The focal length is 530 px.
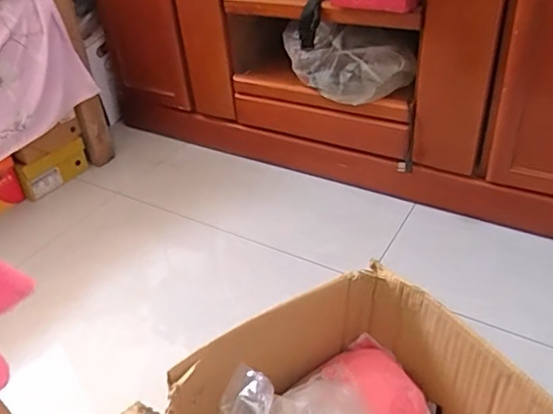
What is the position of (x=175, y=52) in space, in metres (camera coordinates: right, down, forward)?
(-0.308, -0.472, 1.575)

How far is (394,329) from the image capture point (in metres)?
0.57

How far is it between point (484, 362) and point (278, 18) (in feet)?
3.50

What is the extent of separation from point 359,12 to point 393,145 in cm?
34.7

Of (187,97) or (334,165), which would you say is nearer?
(334,165)

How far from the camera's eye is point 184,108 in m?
1.67

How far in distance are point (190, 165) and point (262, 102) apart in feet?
1.25

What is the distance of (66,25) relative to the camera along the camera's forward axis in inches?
55.12

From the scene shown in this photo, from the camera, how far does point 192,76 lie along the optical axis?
5.270 ft

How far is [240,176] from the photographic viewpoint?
1.66 meters

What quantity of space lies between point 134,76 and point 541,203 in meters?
1.25

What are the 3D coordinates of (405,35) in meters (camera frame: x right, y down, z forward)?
(0.304, -0.404, 1.232)

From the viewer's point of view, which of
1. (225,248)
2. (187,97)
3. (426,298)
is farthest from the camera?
(225,248)

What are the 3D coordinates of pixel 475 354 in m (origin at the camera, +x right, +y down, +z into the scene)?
(0.179, 0.133, 0.486)

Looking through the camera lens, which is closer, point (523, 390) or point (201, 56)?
point (523, 390)

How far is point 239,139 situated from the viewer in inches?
64.36

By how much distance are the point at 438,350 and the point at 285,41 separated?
3.346 ft

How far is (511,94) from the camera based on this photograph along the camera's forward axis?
120.4 centimetres

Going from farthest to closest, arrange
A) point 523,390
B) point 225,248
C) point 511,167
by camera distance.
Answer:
point 225,248, point 511,167, point 523,390

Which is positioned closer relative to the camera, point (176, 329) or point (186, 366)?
point (186, 366)

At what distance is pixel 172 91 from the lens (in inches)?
64.97

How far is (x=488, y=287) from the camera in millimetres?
1295

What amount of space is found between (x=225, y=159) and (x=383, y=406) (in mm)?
1226
